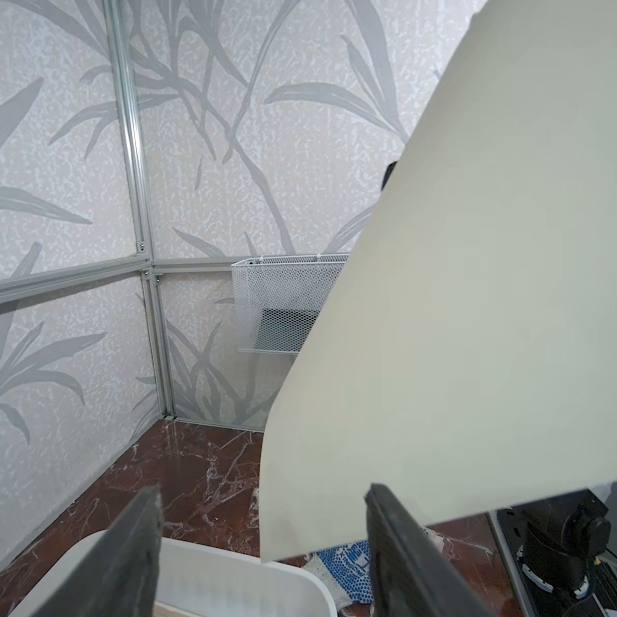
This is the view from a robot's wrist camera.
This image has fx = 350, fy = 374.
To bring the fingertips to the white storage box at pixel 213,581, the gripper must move 6.5 centimetres left, 40.5 centimetres down and 18.3 centimetres forward.
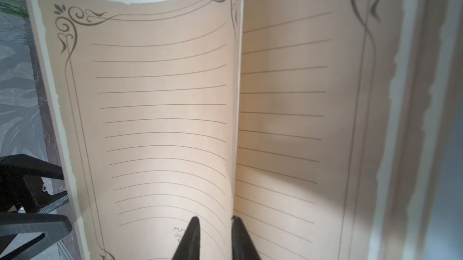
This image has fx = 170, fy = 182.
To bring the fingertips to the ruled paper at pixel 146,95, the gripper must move 5.7 centimetres left, 4.6 centimetres up and 7.3 centimetres forward.
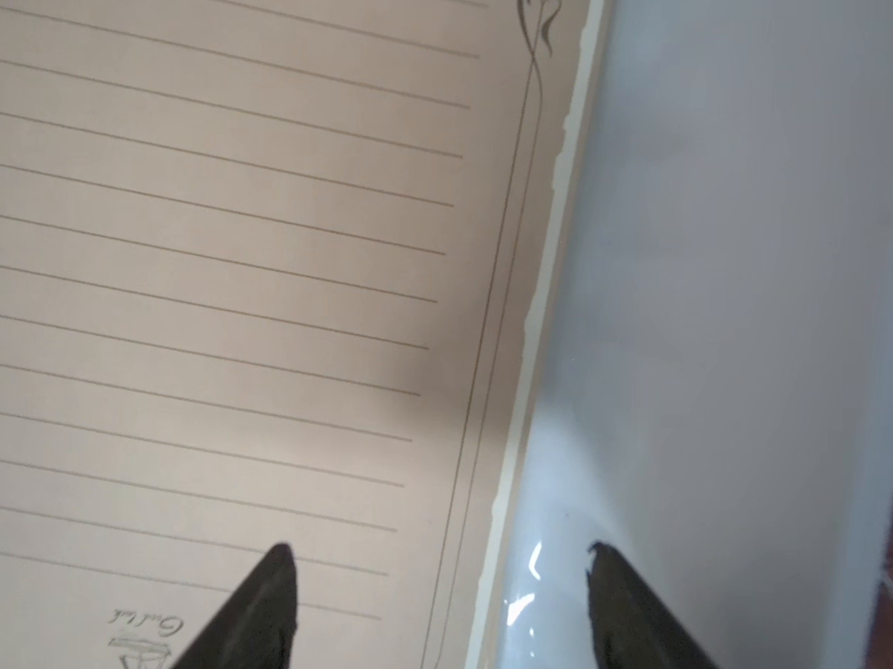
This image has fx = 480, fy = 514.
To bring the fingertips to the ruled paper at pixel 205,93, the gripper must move 6.0 centimetres left, 7.5 centimetres up and 6.6 centimetres forward.
